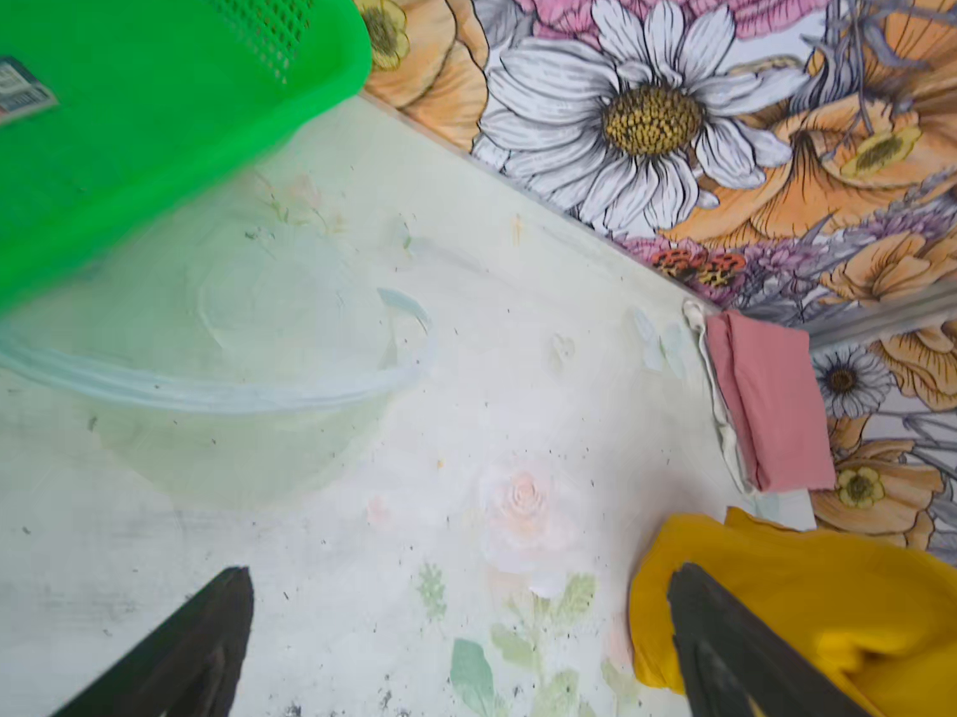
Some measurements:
Depth aside, aligning with the green basket at pixel (188, 73) needs a move of one hundred ninety-nine millimetres left and one hundred seventeen millimetres up.
In the gripper's forward direction, the gap from the tips to the green basket at pixel (188, 73) measures three hundred eleven millimetres.
